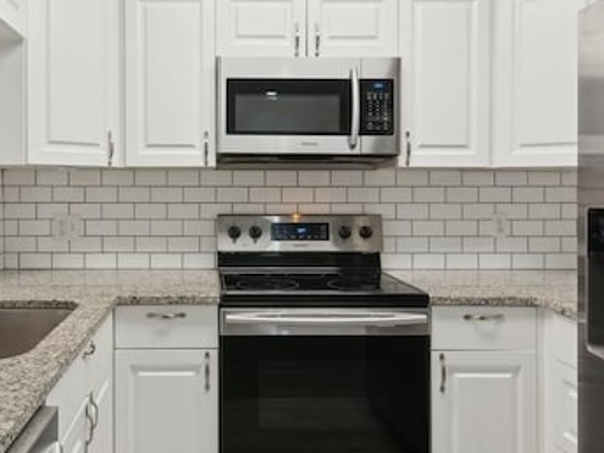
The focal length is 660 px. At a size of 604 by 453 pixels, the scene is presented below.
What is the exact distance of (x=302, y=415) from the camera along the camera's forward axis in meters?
2.33

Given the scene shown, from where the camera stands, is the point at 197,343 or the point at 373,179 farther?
the point at 373,179

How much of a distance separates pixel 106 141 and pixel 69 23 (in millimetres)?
465

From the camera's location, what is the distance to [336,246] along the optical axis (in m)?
2.94

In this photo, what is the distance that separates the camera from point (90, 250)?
112 inches

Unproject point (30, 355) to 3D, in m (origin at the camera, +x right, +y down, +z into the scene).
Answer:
(-0.58, 0.28, 1.37)

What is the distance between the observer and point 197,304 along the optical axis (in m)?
2.30

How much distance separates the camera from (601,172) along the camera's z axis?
161 centimetres

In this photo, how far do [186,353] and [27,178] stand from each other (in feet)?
3.75

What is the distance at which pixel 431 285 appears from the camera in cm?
262

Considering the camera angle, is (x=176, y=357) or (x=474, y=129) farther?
(x=474, y=129)

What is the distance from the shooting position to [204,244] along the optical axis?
292 cm

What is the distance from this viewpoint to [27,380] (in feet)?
3.97

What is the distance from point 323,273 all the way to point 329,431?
759mm

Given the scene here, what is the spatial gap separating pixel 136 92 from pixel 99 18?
315mm

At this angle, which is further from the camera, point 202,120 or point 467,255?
point 467,255

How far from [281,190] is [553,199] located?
3.97ft

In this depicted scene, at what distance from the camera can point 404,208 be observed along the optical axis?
9.94 ft

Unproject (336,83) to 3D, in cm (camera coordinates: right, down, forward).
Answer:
(13, -55, 255)

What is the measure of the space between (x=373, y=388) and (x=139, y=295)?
866mm

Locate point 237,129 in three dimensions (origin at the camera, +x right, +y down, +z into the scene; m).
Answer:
(-0.25, -0.38, 2.52)
